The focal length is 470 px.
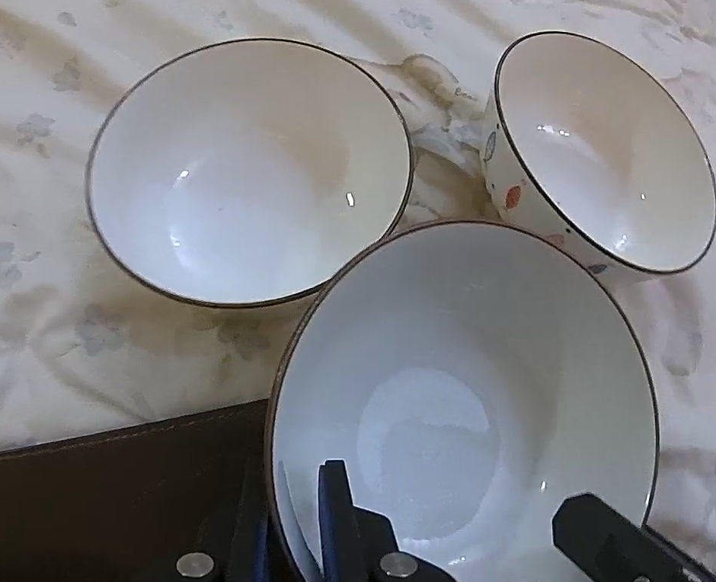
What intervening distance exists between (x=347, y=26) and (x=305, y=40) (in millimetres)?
25

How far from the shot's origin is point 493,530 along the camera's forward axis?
0.138m

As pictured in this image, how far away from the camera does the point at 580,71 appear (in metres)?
0.184

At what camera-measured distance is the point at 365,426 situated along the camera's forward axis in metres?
0.140

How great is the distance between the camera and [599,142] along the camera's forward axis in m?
0.219

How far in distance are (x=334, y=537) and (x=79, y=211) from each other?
18.3cm

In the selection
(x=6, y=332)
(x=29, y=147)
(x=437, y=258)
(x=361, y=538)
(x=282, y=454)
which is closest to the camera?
(x=361, y=538)

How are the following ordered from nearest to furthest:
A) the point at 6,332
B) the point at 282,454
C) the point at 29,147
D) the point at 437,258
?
1. the point at 282,454
2. the point at 437,258
3. the point at 6,332
4. the point at 29,147

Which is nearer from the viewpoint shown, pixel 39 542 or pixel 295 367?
pixel 295 367

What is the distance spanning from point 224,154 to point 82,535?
17.4 centimetres

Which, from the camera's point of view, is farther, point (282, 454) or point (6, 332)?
point (6, 332)

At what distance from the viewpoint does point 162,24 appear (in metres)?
0.225

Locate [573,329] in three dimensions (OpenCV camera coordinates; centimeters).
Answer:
(6.9, 1.0, 13.9)

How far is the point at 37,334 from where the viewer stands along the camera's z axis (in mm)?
165

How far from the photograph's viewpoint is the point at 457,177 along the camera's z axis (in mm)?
207

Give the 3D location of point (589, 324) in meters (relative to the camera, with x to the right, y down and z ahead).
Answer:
(0.074, 0.008, 0.135)

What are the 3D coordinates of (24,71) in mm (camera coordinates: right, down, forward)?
(-191, -143, 208)

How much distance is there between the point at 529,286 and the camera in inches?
5.45

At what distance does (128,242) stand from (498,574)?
16.3 centimetres

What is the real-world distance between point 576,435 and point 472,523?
0.152ft

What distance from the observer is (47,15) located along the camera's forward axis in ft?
0.724

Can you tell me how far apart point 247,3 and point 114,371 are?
0.220m

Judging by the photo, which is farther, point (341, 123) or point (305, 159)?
point (305, 159)
